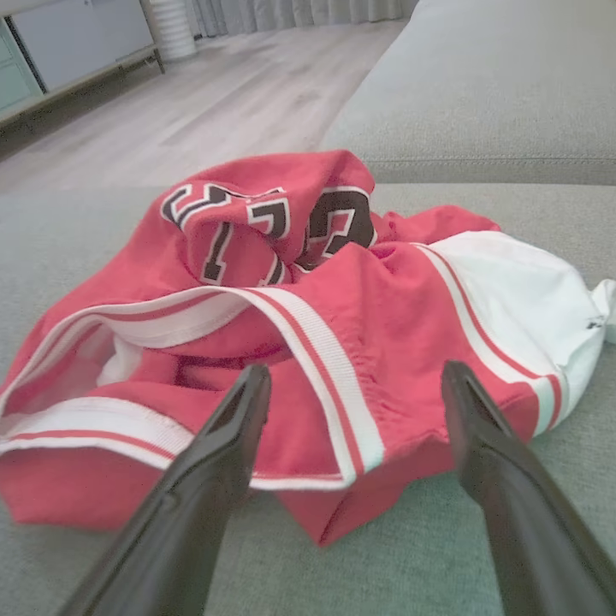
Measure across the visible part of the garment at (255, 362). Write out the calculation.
Actual size: about 26.8 cm
Opposite edges: (0, 494), (504, 234)
Size in pixels = sqrt((504 - 0)^2 + (494 - 234)^2) = 567 px
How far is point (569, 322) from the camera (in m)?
0.193
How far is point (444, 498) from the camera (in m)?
0.167
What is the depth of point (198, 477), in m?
0.074
